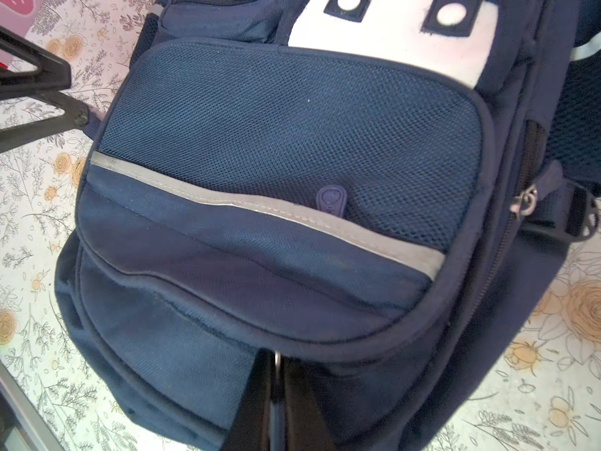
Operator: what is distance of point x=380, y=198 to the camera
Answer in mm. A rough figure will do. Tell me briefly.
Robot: Depth: 113 mm.
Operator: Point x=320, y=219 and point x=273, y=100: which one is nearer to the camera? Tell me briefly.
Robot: Looks like point x=320, y=219.
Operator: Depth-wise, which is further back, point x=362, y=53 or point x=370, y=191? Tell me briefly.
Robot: Farther: point x=362, y=53
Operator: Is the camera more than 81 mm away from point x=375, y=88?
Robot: yes
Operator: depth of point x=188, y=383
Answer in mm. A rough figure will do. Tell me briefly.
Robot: Roughly 117 mm from the viewpoint.
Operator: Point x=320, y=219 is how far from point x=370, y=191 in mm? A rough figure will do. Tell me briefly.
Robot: About 25 mm.
